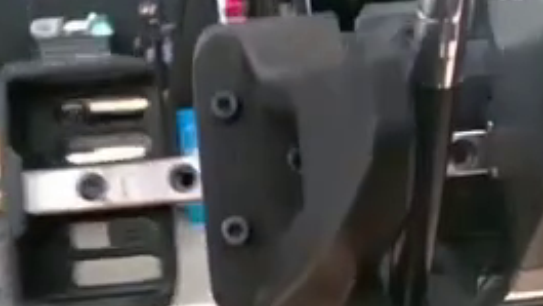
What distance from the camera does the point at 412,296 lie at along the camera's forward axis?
93 mm

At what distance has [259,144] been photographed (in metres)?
0.13

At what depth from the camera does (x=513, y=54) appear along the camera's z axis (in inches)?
4.94

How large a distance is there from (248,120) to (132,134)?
1.62 inches

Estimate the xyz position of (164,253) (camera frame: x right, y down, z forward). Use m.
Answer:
(-0.025, 0.024, 0.160)

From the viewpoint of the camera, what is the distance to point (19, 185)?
159mm

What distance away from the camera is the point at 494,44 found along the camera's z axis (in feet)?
0.42

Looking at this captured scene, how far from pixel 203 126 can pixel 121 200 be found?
0.113 ft

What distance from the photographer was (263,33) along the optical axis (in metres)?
0.14

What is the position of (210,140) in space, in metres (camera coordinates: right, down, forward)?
(-0.012, -0.002, 0.136)

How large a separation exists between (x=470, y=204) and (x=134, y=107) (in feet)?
0.27

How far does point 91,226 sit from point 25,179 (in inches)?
0.71

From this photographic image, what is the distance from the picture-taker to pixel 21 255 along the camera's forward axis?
161 mm

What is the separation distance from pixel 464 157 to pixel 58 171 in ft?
0.30

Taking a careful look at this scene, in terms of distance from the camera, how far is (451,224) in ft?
0.48

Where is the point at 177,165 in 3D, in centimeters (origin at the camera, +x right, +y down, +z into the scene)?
(-2.1, 0.3, 15.6)

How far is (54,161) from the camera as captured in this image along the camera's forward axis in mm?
165
